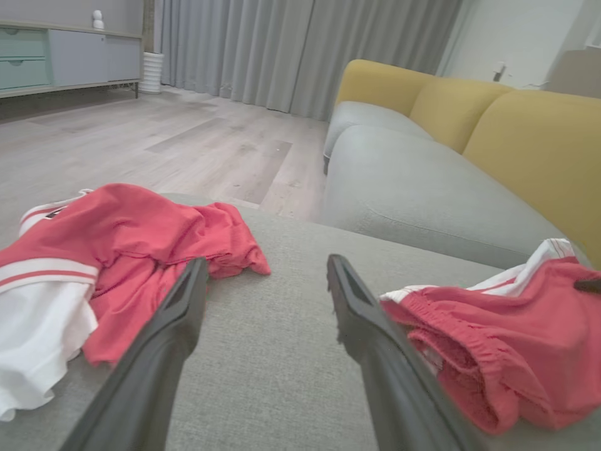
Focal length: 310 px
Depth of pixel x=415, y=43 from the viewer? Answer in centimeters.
333.1
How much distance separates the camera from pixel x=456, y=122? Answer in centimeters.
171.6
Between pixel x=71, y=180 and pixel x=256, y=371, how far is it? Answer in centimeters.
130.3
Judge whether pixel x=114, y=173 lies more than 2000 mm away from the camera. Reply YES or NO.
NO
